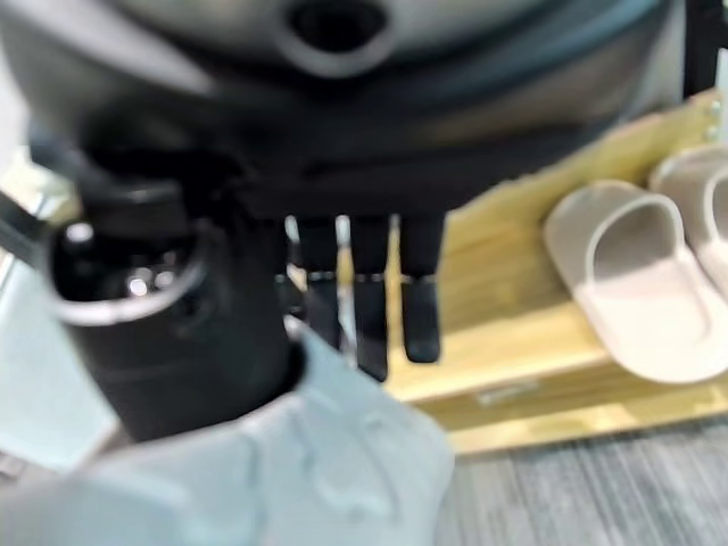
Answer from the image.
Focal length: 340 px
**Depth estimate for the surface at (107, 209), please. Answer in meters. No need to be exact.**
0.05 m

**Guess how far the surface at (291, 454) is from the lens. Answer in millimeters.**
63 mm

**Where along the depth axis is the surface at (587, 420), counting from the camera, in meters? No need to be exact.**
0.43 m

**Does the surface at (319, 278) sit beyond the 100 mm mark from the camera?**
Yes

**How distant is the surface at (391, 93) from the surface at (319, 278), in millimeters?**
95 mm

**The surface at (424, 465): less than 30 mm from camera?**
No

